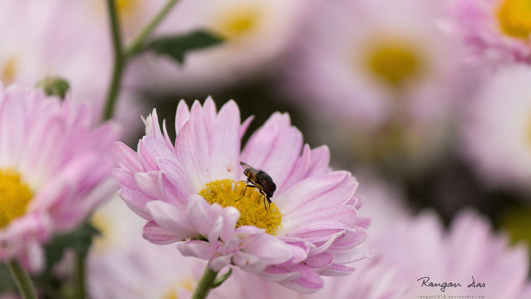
How far is the pink petal at [226, 144] from where the picture was taken (millimeters)? Answer in a sentence.
The range from the camera to the pink petal at [226, 144] is 145 mm.
Estimate the camera's range to the pink chrysanthemum flower at [239, 217]. (in millimeters) Answer in a sentence.
Relative to the camera, the pink chrysanthemum flower at [239, 217] sits at a depth of 134 mm.
How broad is the pink petal at [226, 144] (millimeters)? Answer in a sentence.
Measured across, the pink petal at [226, 144] comes to 5 mm.
What's the real length of the pink chrysanthemum flower at [239, 217], longest dimension (millimeters)? Answer in a sentence.
At full length, the pink chrysanthemum flower at [239, 217] measures close to 42 mm.
